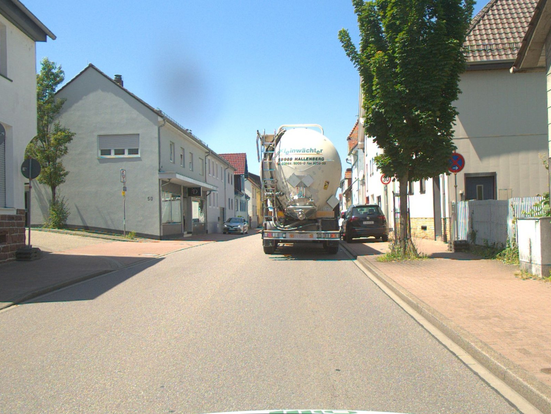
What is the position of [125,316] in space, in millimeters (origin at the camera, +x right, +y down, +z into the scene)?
(-2185, 1508, 8120)

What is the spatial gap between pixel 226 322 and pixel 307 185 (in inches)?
357

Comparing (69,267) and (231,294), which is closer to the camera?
(231,294)

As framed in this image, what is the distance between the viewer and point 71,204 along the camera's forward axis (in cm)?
3206

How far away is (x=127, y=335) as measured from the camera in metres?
6.76

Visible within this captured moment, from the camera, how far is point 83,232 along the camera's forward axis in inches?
1171

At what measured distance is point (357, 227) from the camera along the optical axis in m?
24.1

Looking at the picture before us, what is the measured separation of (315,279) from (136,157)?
882 inches

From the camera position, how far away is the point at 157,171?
1255 inches

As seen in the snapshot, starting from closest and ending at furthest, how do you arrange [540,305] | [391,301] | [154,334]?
1. [154,334]
2. [540,305]
3. [391,301]

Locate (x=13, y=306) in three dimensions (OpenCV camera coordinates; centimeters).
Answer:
(-452, 163, 966)

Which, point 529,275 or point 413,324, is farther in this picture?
point 529,275

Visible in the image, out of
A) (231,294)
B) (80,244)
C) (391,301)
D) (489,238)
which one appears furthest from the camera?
(80,244)

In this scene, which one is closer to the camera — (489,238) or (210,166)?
(489,238)

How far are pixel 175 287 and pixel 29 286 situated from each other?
10.4 feet

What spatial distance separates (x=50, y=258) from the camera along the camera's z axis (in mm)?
17894

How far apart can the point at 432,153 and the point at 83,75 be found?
2413 centimetres

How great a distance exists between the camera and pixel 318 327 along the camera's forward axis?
6.95 meters

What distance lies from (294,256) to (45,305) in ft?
29.9

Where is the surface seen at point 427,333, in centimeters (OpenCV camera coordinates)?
(182, 144, 663)

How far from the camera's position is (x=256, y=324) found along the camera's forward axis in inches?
286

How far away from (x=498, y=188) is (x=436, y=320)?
14.8 m

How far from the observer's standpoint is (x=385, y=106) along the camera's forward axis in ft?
46.4
